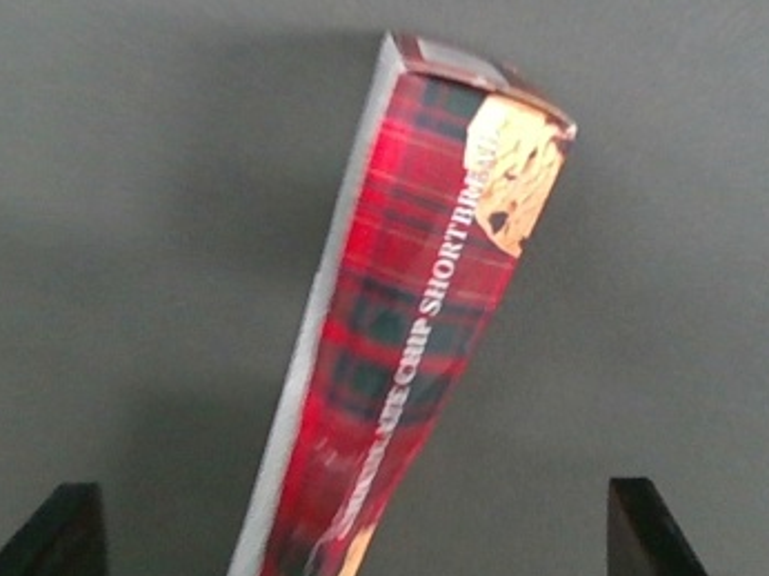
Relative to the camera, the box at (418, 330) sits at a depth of 19.6 centimeters.
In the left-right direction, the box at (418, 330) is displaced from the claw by 1.4 centimeters to the right.
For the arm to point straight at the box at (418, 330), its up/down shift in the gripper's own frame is 1.9 centimeters up.
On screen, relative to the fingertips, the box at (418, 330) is higher.
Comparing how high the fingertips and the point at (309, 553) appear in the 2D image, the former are higher.
